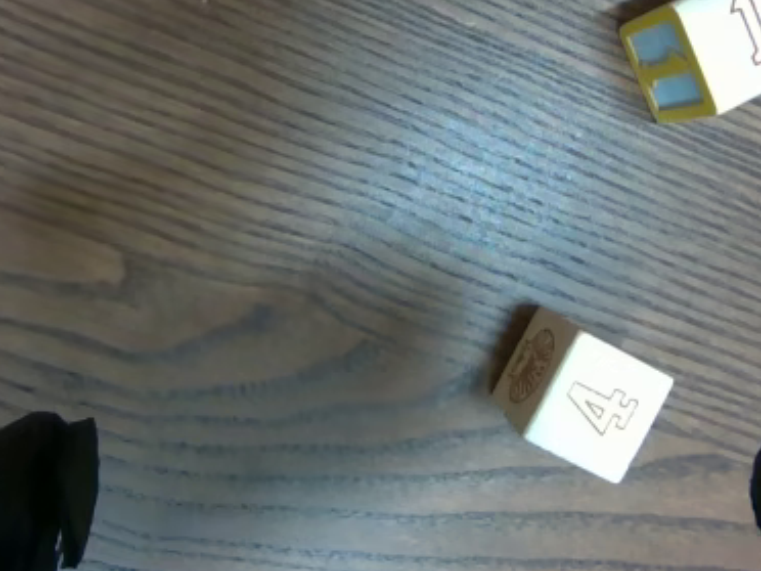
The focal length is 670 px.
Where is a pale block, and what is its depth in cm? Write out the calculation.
Location: (582, 393)
Edge pixels: (510, 360), (645, 433)
Size in pixels = √((645 - 510)² + (433 - 360)²) = 153 px
Real size ≈ 3.9 cm
Distance from the camera = focal length · real size / size in pixels = 670 · 3.9 / 153 = 17.1 cm
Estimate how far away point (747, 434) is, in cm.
20.3
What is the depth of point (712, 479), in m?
0.203
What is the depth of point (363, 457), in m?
0.187
